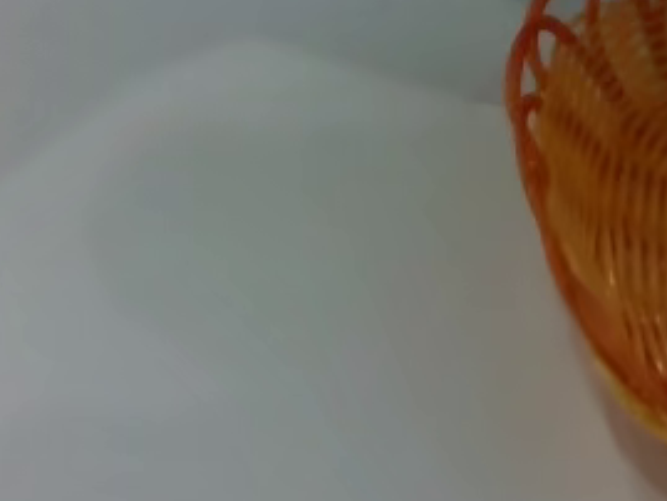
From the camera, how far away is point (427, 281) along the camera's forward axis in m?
0.357

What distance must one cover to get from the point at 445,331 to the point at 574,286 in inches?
1.39

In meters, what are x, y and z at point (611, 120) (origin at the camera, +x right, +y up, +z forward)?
(0.069, 0.032, 0.373)

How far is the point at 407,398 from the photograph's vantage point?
332 millimetres

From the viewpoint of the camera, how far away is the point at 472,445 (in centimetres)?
32.2

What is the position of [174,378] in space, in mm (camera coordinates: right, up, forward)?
(-36, -29, 340)

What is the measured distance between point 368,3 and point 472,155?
74 mm

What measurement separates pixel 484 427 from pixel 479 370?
1.6 centimetres

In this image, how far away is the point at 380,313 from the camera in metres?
0.350

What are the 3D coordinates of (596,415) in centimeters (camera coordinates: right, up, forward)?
(5.7, -3.6, 32.6)

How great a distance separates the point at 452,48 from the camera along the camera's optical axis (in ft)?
1.380

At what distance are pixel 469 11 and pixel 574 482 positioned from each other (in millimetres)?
167

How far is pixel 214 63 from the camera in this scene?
42.2cm

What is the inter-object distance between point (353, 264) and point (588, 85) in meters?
0.074

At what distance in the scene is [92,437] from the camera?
0.329 metres

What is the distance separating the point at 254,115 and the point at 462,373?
0.106m

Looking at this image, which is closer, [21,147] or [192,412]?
[192,412]

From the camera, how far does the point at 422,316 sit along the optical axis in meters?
0.349

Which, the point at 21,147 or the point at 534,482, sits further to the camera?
the point at 21,147

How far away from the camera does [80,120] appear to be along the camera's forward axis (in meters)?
0.407
